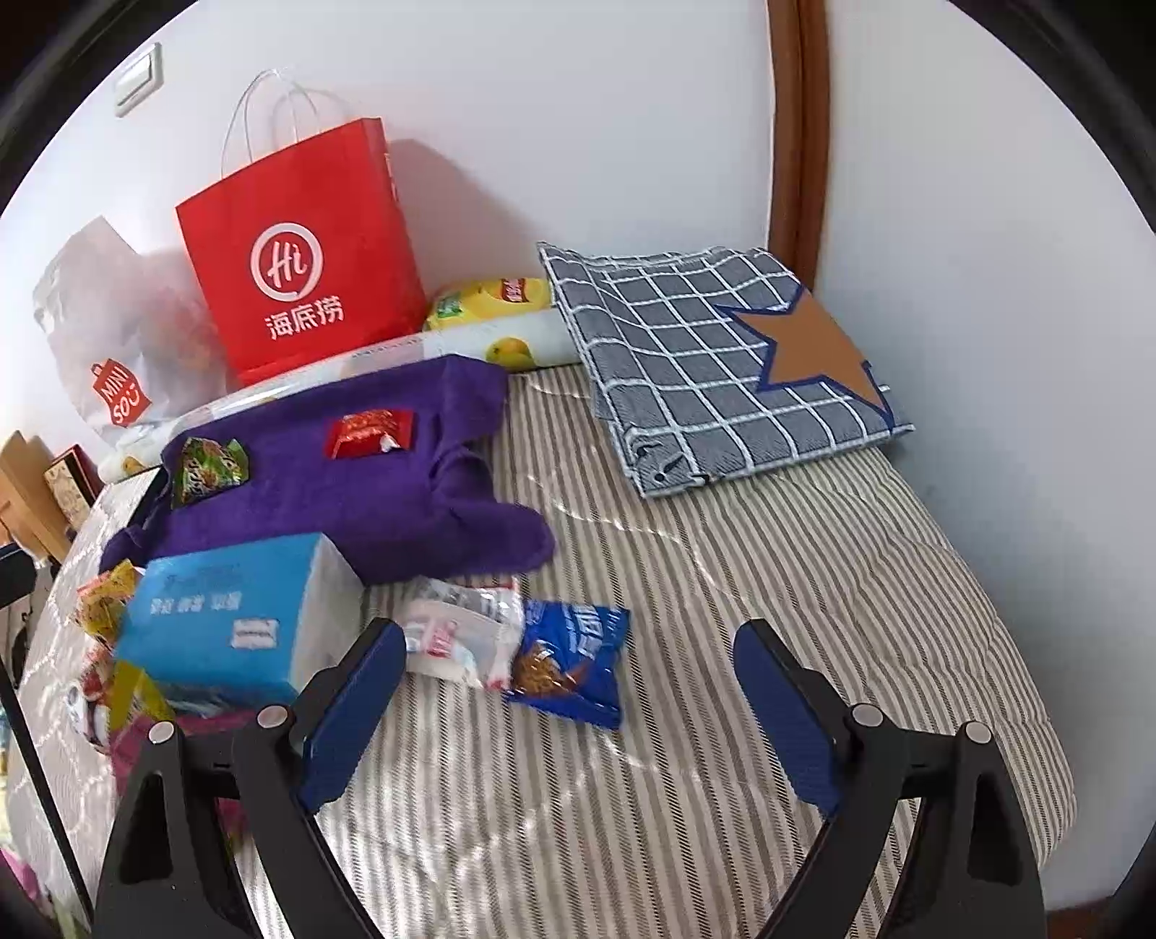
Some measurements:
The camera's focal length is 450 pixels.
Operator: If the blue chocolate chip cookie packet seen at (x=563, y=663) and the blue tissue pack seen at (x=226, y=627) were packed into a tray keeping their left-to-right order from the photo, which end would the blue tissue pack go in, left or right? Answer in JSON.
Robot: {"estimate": "left"}
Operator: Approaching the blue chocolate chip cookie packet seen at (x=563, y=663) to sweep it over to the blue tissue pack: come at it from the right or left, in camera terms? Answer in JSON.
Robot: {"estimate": "right"}
